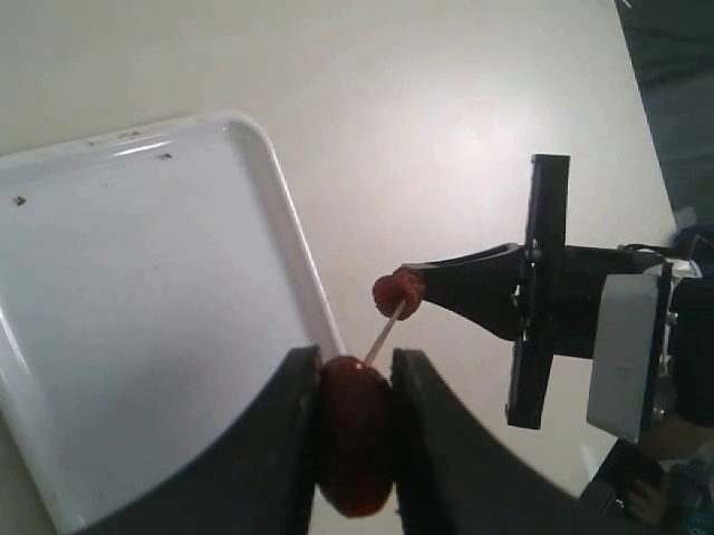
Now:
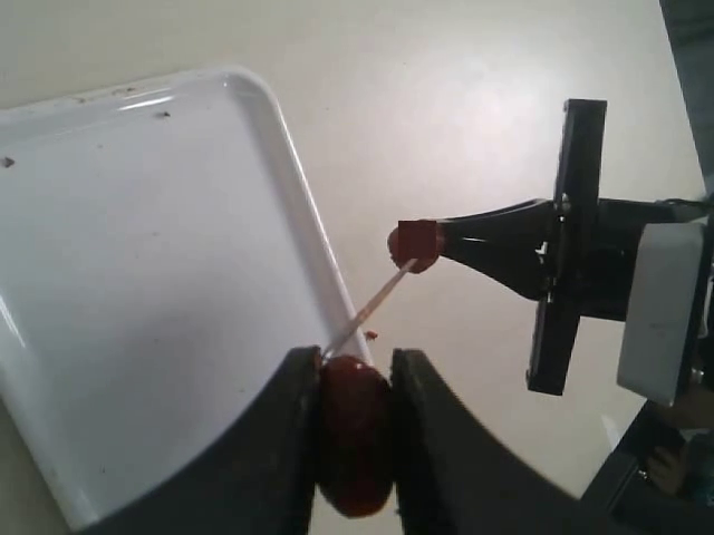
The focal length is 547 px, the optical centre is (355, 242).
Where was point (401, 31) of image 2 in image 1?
[387, 80]
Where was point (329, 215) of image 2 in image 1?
[319, 250]
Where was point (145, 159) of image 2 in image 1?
[148, 198]
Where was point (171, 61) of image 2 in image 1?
[174, 108]
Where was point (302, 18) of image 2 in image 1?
[296, 68]
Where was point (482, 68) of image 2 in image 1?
[462, 113]
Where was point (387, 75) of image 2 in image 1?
[374, 120]
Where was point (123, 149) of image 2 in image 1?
[127, 189]
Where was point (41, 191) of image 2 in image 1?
[51, 227]
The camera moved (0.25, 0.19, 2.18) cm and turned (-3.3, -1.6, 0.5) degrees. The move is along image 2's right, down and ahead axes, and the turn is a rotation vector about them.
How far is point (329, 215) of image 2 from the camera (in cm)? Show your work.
In image 1: (319, 250)
Lens distortion: small
Without the rotation = (319, 250) rotated by (3.3, 1.6, -0.5) degrees = (334, 219)
Parallax in x = 334 − 329 = 5 px, too small to triangulate
Depth ≈ 38.0 cm
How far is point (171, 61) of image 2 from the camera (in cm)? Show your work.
In image 1: (174, 108)
Lens distortion: small
Without the rotation = (174, 108) rotated by (3.3, 1.6, -0.5) degrees = (187, 77)
Parallax in x = 187 − 171 = 16 px
Pixels from centre = 187 − 355 = -168 px
Depth = (focal length × move right − pixels from centre × move ahead) ÷ parallax = (547 × 0.25 − (-168) × 2.18) ÷ 16 = (136.75 − (-366.24)) ÷ 16 = 502.99 ÷ 16 = 31.4 cm
